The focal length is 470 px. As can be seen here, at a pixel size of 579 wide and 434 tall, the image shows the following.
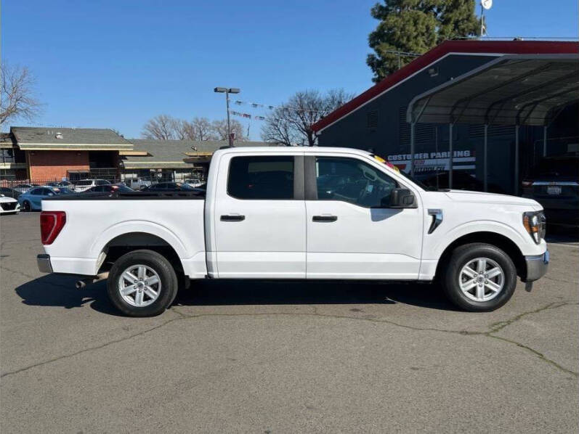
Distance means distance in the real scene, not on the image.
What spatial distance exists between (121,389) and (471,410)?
8.66ft

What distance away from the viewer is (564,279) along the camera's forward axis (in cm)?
696

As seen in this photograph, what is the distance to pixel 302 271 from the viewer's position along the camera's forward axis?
17.4 ft

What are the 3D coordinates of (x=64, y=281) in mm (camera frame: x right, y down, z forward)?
(-3606, 1030, 7526)

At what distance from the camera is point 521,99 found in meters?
13.7

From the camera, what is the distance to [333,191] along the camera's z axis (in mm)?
5371

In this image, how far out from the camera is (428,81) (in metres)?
22.0

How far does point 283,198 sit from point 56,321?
3.00m

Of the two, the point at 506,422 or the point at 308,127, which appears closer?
the point at 506,422

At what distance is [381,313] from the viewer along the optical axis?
5.48m

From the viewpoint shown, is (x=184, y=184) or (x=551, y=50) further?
(x=184, y=184)

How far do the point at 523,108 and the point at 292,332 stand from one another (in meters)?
12.9

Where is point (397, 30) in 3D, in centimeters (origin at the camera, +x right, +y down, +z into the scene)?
(813, -1414, 3549)

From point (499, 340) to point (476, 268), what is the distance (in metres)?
1.02

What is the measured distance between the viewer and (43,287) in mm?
7183

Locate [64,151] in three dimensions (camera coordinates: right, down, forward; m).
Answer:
(-22.44, -6.55, 46.83)

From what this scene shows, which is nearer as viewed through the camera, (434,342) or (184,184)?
(434,342)

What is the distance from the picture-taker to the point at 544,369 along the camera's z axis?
3.92 meters

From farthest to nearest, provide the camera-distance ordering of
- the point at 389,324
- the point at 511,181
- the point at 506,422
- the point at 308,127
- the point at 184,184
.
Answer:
the point at 308,127 → the point at 184,184 → the point at 511,181 → the point at 389,324 → the point at 506,422

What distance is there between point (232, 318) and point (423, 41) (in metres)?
35.8

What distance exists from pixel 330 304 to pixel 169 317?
6.35 ft

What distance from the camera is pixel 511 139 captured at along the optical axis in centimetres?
1829

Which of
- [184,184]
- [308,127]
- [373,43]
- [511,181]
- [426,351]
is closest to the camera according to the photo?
[426,351]
